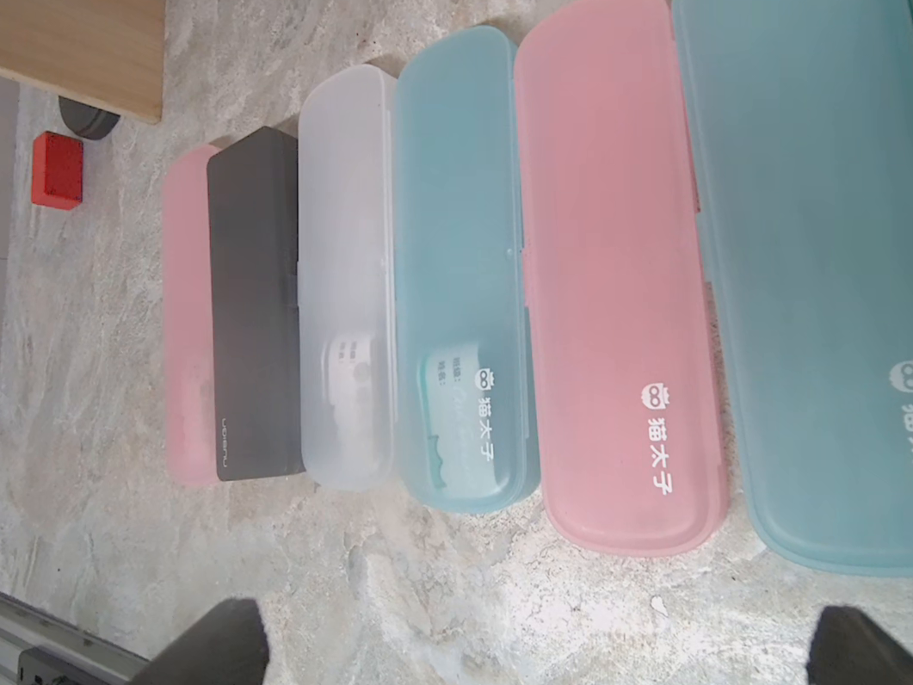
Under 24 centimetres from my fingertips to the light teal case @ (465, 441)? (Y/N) Y
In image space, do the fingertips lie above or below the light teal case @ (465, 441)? below
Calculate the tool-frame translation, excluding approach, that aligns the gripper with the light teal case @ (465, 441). left: 3.5 centimetres; down: 9.2 centimetres
